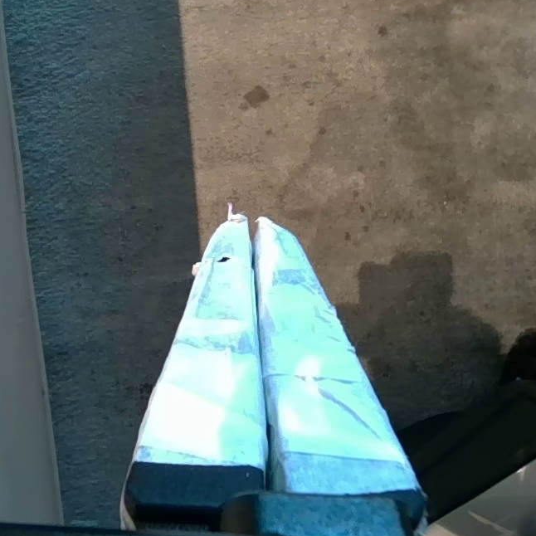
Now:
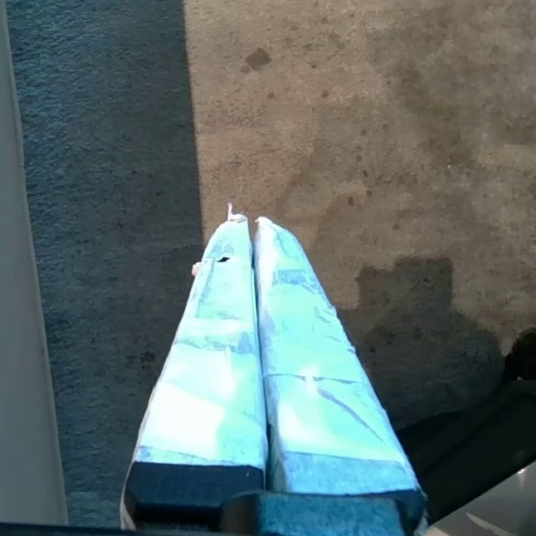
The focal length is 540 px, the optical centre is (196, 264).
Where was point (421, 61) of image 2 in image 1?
[417, 99]
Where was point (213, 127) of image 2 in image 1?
[212, 163]
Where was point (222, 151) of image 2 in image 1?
[221, 186]
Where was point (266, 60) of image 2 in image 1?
[264, 97]
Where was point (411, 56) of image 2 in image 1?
[408, 93]
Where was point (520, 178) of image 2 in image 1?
[515, 214]
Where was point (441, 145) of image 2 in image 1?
[437, 181]
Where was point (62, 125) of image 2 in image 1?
[62, 160]
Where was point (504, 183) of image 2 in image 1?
[499, 219]
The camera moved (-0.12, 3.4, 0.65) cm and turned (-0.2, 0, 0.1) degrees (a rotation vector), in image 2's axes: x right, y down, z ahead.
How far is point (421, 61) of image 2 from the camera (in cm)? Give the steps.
Same point in image 1: (417, 99)
Lens distortion: small
With the camera's turn undone = (417, 99) rotated by (0.2, 0, -0.1) degrees = (417, 97)
Disparity in y = 97 − 61 = 36 px
Pixels from centre = 97 − 264 = -167 px
Depth = (focal length × move down − pixels from centre × move ahead) ÷ disparity = (540 × 3.4 − (-167) × 0.65) ÷ 36 = (1836 − (-108.55)) ÷ 36 = 1944.55 ÷ 36 = 54.0 cm
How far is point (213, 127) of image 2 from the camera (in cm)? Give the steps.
Same point in image 1: (212, 163)
Lens distortion: small
With the camera's turn undone = (212, 163) rotated by (0.2, 0, -0.1) degrees = (212, 161)
Disparity in y = 161 − 127 = 34 px
Pixels from centre = 161 − 264 = -103 px
Depth = (focal length × move down − pixels from centre × move ahead) ÷ disparity = (540 × 3.4 − (-103) × 0.65) ÷ 34 = (1836 − (-66.95)) ÷ 34 = 1902.95 ÷ 34 = 56.0 cm
